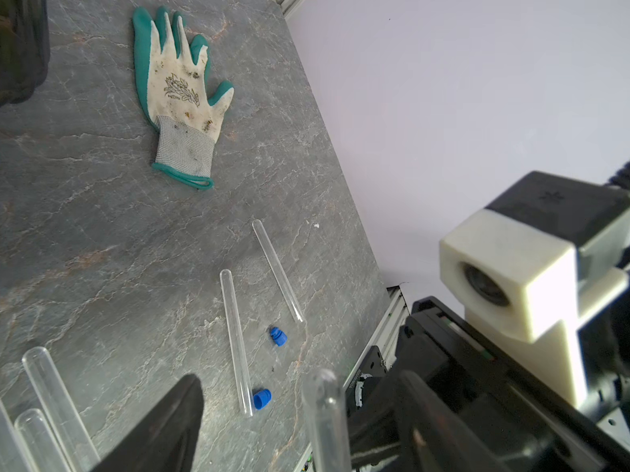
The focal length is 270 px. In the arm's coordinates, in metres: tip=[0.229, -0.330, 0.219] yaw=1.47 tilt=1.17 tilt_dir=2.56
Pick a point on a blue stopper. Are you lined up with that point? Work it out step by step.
Blue stopper: at (261, 397)
Going straight down, the gripper lands at: (108, 388)
Error right in the picture ≈ 0.150 m
Error up in the picture ≈ -0.008 m
Picture right, in the arm's axes = (cos(yaw), sin(yaw)) = (cos(1.47), sin(1.47)) = (0.101, 0.995)
Picture up, in the arm's axes = (-sin(yaw), cos(yaw)) = (-0.995, 0.101)
Move = error right × picture right + error up × picture up = 0.150 × (0.101, 0.995) + (-0.008) × (-0.995, 0.101) = (0.023, 0.148) m
New position = tip + move = (0.229, -0.330) + (0.023, 0.148) = (0.252, -0.182) m
Length of the move = √(0.023² + 0.148²) = 0.150 m
Lined up (within 0.02 m)? 0.150 ≥ 0.02, so no
